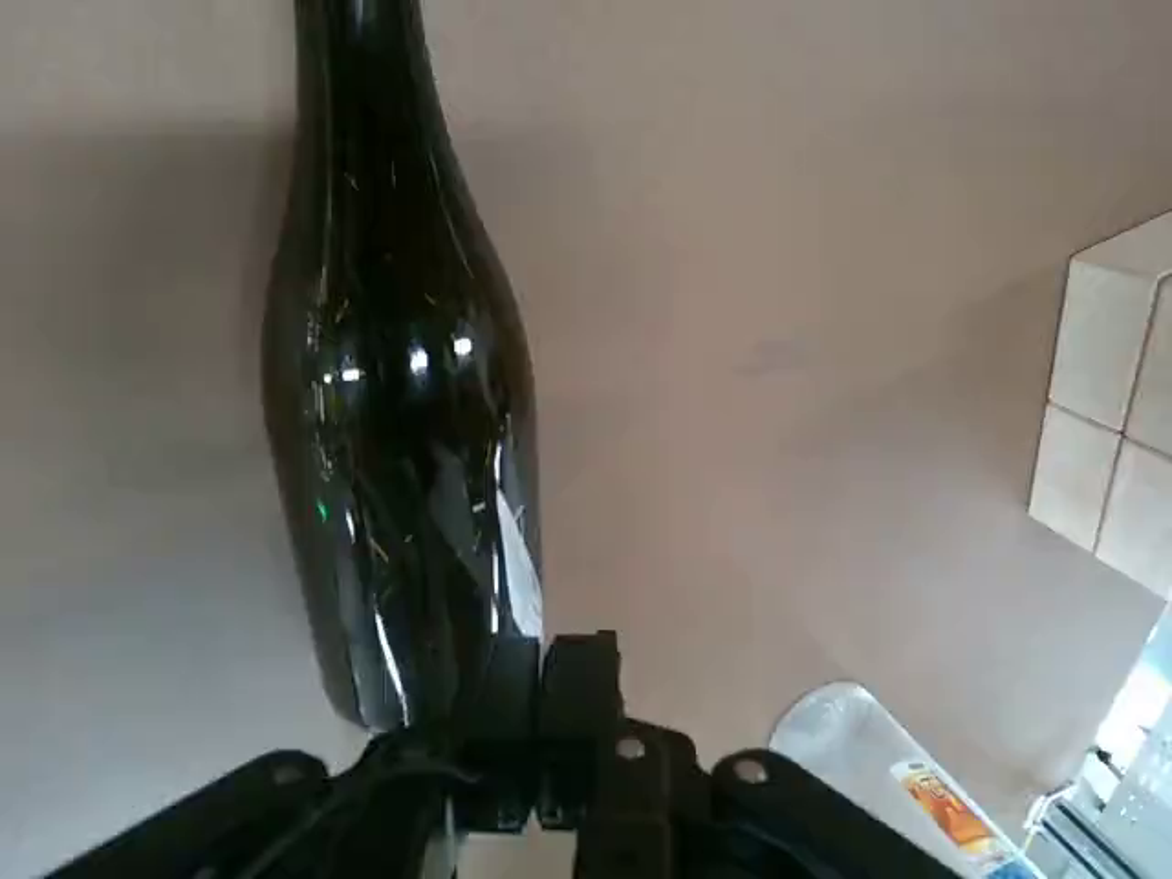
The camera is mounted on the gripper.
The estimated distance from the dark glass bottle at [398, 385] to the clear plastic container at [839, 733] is 42.6 cm.
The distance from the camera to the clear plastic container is 48.7 cm.
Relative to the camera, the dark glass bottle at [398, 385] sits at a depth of 19.5 cm.
